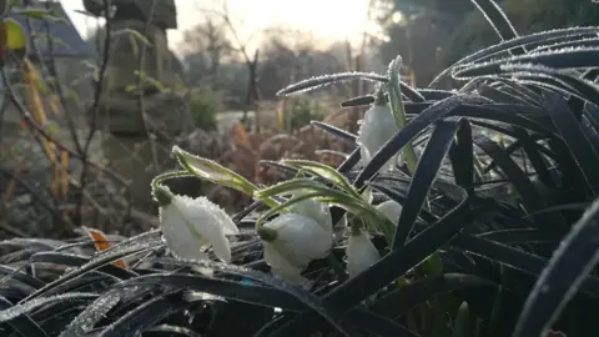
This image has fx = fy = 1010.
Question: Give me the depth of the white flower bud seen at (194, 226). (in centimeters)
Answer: about 28.9 cm

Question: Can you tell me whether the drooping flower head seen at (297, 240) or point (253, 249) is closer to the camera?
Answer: the drooping flower head seen at (297, 240)

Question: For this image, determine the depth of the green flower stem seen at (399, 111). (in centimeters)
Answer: about 29.6 cm

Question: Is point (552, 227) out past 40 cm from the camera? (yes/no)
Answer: no

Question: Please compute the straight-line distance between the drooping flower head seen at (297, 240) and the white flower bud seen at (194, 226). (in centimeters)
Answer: about 3.0 cm

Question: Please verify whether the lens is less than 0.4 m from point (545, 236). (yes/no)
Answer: yes

